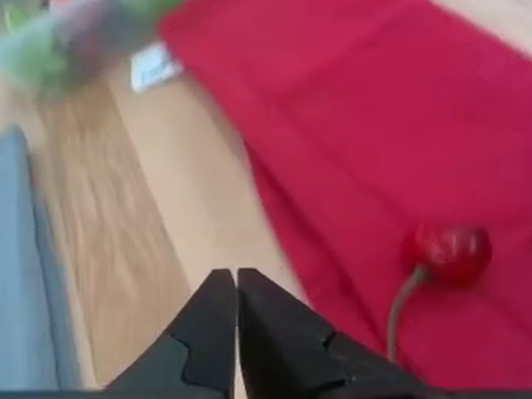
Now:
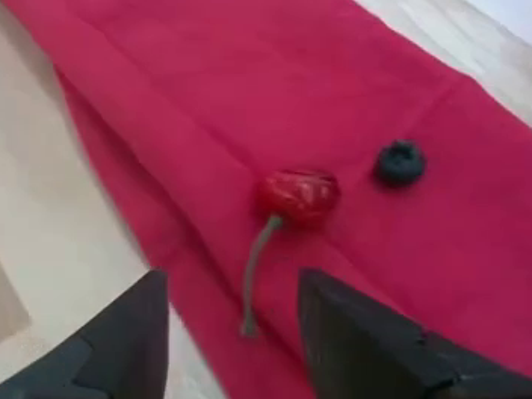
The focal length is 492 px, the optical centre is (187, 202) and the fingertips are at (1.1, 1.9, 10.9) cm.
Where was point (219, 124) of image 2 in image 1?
[381, 184]
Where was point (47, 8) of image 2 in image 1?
[240, 93]
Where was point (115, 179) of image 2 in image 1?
[285, 231]
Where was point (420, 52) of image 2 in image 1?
out of view
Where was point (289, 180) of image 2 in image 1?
[437, 231]
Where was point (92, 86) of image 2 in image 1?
[270, 155]
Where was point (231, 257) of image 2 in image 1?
[379, 302]
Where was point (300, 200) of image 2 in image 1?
[446, 250]
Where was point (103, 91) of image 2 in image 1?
[278, 158]
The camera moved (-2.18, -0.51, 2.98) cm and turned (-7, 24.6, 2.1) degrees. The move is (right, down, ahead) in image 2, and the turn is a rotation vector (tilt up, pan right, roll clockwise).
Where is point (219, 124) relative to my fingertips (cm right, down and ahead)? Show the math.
In image 1: (381, 184)
Lens distortion: small
With the camera's turn undone = (381, 184) rotated by (7, -24.6, -2.1) degrees = (159, 123)
Disparity in x = 159 − 219 = -60 px
Pixels from centre = 159 − 187 = -28 px
Depth = (focal length × move right − pixels from centre × move ahead) / disparity = (492 × (-2.18) − (-28) × 2.98) / (-60) = (-1072.56 − (-83.44)) / (-60) = -989.12 / (-60) = 16.5 cm
Right of the camera = (x − centre x) × depth / focal length = (219 − 187) × 16.5 / 492 = 1.1 cm
Down from the camera = (y − centre y) × depth / focal length = (124 − 202) × 16.5 / 492 = -2.6 cm
From the fingertips = (right, down, depth) − fingertips = (1.1, -2.6, 16.5) − (1.1, 1.9, 10.9) = (0.0, -4.5, 5.6) cm
Between the fingers? no
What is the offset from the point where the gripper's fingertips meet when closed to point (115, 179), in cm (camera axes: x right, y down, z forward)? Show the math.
In image 1: (285, 231)
Lens distortion: small
With the camera's turn undone = (285, 231) rotated by (7, -24.6, -2.1) degrees = (70, 170)
Disparity in x = 70 − 115 = -45 px
Pixels from centre = 70 − 187 = -117 px
Depth = (focal length × move right − pixels from centre × move ahead) / disparity = (492 × (-2.18) − (-117) × 2.98) / (-45) = (-1072.56 − (-348.66)) / (-45) = -723.9 / (-45) = 16.1 cm
Right of the camera = (x − centre x) × depth / focal length = (115 − 187) × 16.1 / 492 = -2.4 cm
Down from the camera = (y − centre y) × depth / focal length = (179 − 202) × 16.1 / 492 = -0.8 cm
From the fingertips = (right, down, depth) − fingertips = (-2.4, -0.8, 16.1) − (1.1, 1.9, 10.9) = (-3.5, -2.7, 5.2) cm
Between the fingers? no
